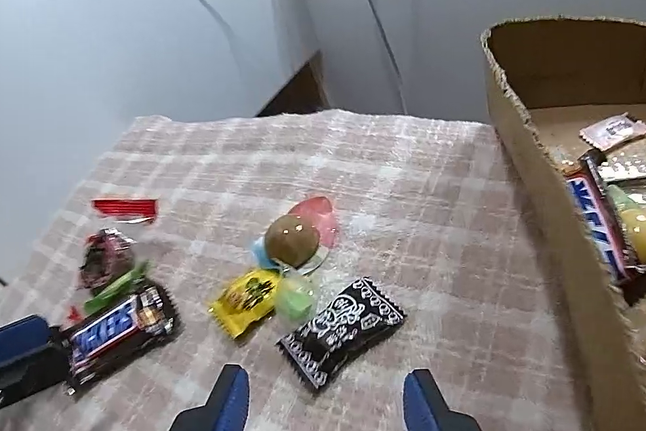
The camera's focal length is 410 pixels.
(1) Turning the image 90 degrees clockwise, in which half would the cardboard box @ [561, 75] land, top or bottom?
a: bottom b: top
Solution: a
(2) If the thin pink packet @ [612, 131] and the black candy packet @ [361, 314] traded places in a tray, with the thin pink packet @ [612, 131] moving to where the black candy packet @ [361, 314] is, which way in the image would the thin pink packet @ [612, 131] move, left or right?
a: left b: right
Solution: a
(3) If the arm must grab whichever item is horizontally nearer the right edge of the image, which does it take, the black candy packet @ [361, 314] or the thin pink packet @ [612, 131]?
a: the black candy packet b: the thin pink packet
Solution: b
